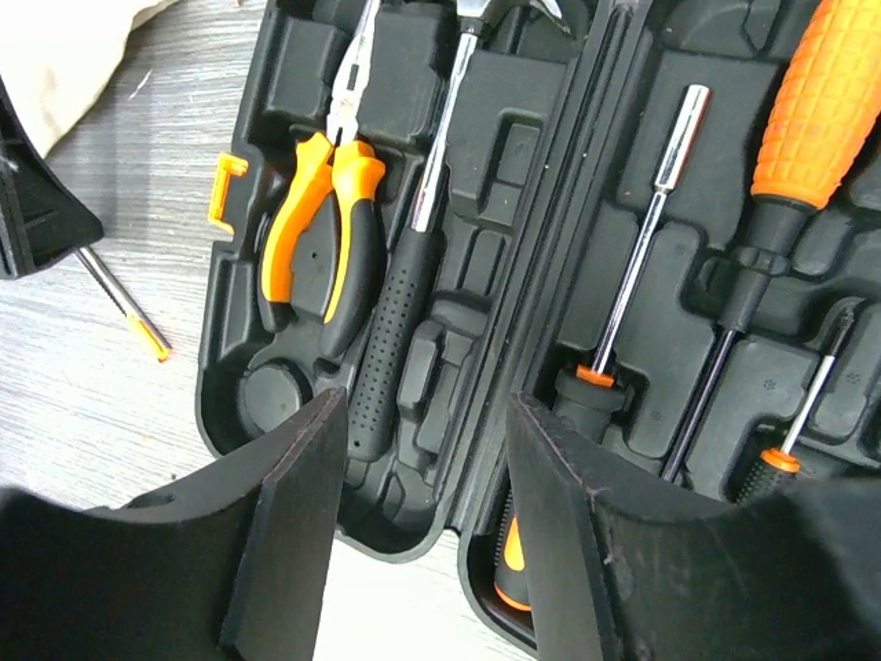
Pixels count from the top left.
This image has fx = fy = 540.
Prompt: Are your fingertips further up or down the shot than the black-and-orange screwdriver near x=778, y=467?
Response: up

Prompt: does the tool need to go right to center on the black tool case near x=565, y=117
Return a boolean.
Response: true

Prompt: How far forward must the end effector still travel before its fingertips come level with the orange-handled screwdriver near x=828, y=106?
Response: around 6.6 centimetres

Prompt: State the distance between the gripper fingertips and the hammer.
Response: around 8.7 centimetres

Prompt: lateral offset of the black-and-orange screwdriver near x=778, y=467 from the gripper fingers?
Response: right 11.2 centimetres

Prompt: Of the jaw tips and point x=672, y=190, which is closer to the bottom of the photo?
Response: the jaw tips

